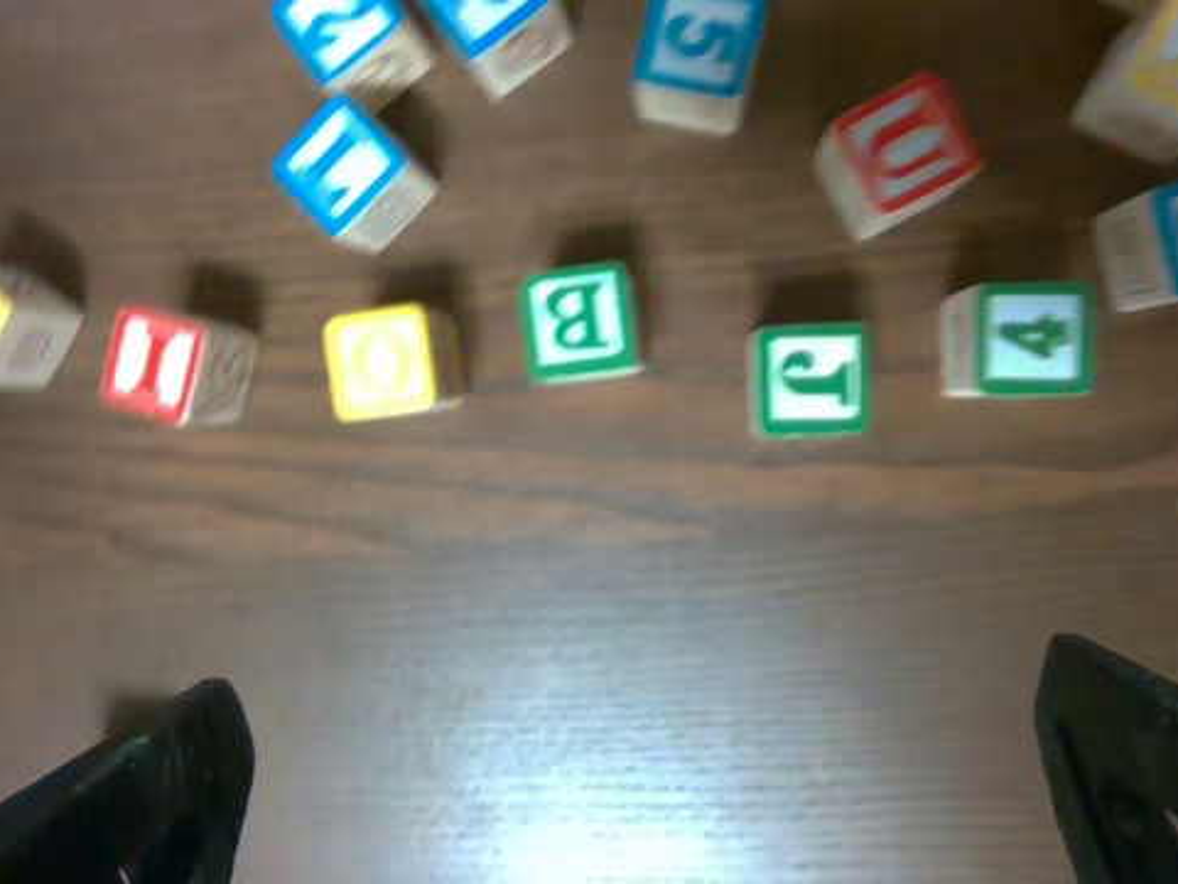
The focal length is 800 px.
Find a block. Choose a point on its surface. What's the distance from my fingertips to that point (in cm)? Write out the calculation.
Where the fingertips would meet: pixel (616, 730), depth ≈ 9.5 cm
Block: pixel (896, 155), depth ≈ 21.1 cm
Ahead = object depth - fingertip depth = 21.1 - 9.5 = 11.6 cm
Right of the fingertips ≈ 7.4 cm
Down from the fingertips ≈ -11.0 cm
Distance = sqrt(ahead^2 + right^2 + down^2) = sqrt(11.6^2 + 7.4^2 + (-11.0)^2) = 17.6 cm
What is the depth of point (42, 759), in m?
0.28
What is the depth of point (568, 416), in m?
0.26
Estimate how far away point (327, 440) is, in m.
0.26
